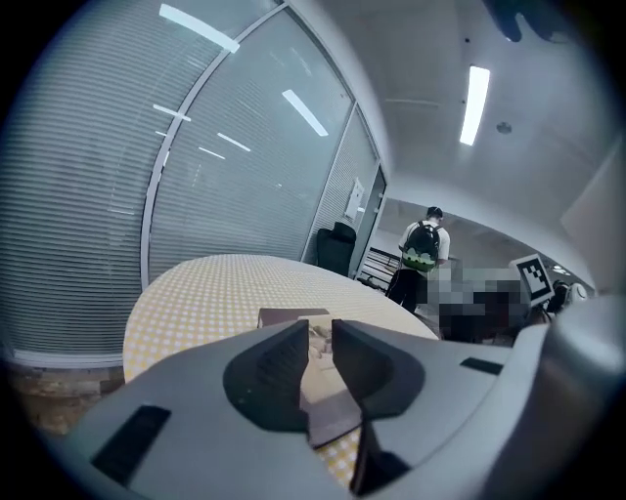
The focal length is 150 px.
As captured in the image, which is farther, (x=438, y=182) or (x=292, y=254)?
(x=438, y=182)

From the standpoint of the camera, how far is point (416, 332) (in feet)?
1.48

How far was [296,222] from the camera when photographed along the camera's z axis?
1112mm

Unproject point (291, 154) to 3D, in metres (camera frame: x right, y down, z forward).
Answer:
(-0.148, -0.609, 0.854)

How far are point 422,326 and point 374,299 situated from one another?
10.08 inches

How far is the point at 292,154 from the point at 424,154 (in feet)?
10.59

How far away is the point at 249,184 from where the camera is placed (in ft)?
2.38

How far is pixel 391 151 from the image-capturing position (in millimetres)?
2292

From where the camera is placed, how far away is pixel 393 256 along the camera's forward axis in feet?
9.50

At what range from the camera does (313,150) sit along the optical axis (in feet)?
3.20

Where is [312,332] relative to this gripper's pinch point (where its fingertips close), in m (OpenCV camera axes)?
(-0.013, 0.104, 0.145)

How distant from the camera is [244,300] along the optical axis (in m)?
0.37

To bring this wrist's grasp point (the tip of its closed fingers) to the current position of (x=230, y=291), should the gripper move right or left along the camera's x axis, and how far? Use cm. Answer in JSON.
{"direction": "left", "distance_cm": 25.1}

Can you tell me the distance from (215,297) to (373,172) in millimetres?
2323

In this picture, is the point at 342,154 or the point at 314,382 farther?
the point at 342,154

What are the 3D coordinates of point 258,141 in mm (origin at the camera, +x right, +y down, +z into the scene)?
(-299, -575, 656)

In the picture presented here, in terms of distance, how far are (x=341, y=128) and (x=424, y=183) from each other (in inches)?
92.40

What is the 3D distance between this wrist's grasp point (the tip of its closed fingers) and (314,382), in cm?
15.9

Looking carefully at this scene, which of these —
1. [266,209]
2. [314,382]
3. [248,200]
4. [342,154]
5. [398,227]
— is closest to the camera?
[314,382]

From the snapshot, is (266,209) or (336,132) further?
(336,132)

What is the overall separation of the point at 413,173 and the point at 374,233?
1.55 metres

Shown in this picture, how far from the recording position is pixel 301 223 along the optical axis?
3.806ft

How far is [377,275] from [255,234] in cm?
281.4

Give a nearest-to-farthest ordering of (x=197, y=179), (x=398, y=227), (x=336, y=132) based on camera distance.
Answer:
(x=197, y=179) < (x=336, y=132) < (x=398, y=227)

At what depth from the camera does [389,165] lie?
2423 mm

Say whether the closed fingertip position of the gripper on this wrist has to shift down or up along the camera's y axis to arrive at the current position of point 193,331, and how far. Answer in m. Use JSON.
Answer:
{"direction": "down", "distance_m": 0.101}

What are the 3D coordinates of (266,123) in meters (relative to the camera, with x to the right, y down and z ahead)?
(-0.263, -0.684, 0.640)
